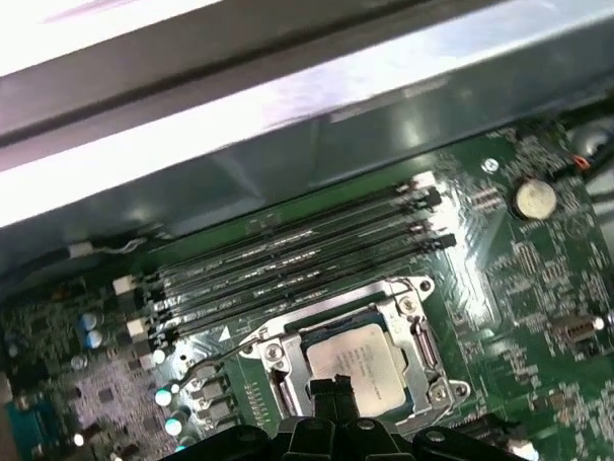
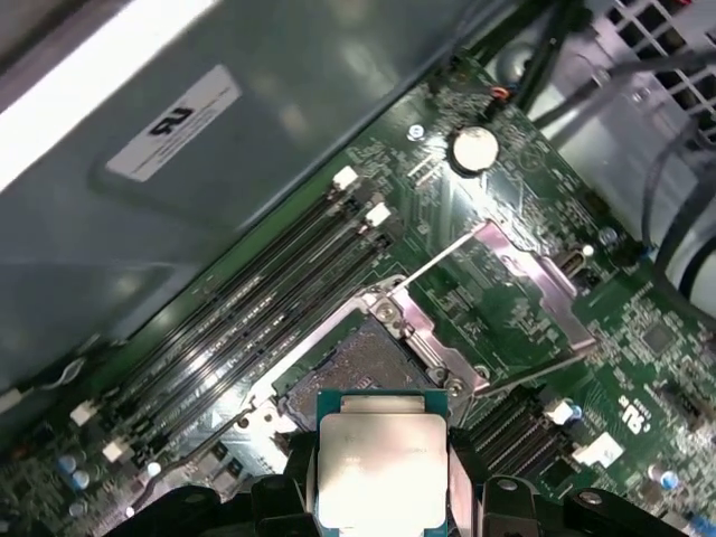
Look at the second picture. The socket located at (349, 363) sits 19.9 cm from the camera.
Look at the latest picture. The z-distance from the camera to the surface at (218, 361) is 19.9 cm.
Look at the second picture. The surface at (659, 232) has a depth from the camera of 21.7 cm.
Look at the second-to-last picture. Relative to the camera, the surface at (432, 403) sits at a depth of 19.4 cm.
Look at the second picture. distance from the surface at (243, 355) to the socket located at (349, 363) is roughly 4.8 cm
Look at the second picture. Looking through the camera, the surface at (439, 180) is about 20.3 cm away.
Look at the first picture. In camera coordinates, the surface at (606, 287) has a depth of 20.2 cm.
